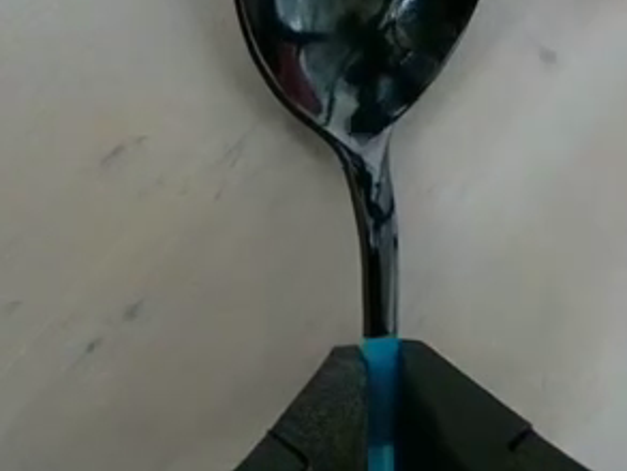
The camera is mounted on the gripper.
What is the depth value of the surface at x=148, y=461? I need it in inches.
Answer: 3.9
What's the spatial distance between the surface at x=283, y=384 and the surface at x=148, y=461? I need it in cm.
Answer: 2.3
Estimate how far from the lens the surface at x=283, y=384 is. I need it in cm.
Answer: 10.5
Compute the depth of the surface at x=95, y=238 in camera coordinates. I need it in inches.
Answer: 3.6
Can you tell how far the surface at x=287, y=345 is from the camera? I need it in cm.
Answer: 10.5
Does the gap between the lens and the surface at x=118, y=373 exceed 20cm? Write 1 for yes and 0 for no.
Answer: 0
